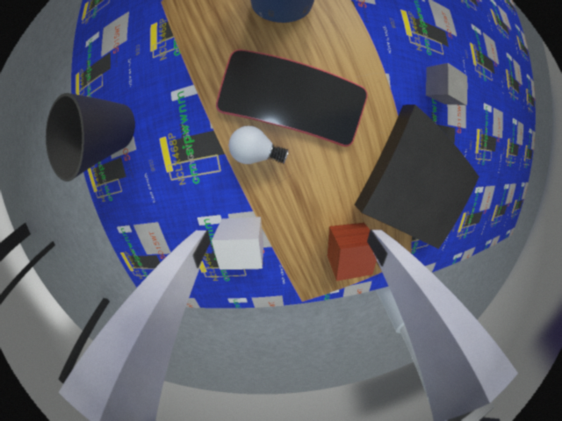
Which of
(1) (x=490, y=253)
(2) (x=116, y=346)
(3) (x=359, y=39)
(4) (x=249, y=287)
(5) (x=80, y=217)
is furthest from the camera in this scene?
(1) (x=490, y=253)

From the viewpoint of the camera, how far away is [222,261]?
0.662ft

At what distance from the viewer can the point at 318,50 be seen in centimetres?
15.3

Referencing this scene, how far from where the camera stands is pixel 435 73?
0.464ft

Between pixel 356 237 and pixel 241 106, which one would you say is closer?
pixel 241 106

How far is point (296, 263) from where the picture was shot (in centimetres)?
26.8

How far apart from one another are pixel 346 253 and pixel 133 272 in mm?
356

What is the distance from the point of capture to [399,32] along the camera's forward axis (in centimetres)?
13.4

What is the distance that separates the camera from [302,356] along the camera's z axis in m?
1.713

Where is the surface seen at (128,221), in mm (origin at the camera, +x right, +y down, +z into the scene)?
(-229, 16, 229)

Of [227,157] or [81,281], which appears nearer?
[227,157]

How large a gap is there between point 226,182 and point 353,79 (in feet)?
0.609

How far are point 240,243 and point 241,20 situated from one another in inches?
9.58

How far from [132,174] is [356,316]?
1.731 meters

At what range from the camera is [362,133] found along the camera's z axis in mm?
195

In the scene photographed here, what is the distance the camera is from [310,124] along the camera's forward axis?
18.3 cm

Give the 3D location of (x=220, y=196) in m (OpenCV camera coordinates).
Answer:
(-0.071, -0.017, 0.221)
